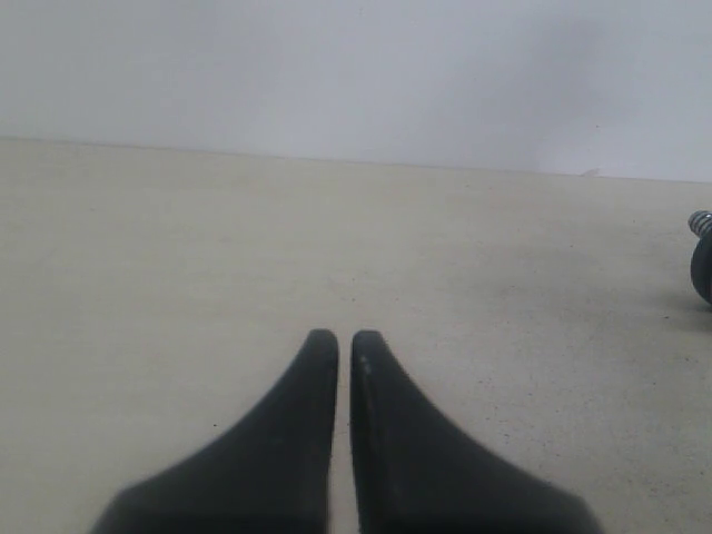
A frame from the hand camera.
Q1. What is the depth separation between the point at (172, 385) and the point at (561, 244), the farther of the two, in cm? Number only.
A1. 19.8

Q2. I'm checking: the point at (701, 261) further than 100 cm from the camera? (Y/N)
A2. N.

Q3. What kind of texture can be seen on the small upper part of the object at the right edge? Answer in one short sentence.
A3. It has ridges, like a screw thread or a coil.

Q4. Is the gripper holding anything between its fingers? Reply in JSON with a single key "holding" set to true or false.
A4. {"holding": false}

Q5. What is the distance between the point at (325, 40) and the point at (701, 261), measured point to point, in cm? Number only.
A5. 44.0

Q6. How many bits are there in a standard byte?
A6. Eight bits

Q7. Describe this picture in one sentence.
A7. Two dark gripper fingers reach over a mostly empty beige surface with a pale wall behind it, and a dark object with a ridged end is partly visible at the right edge.

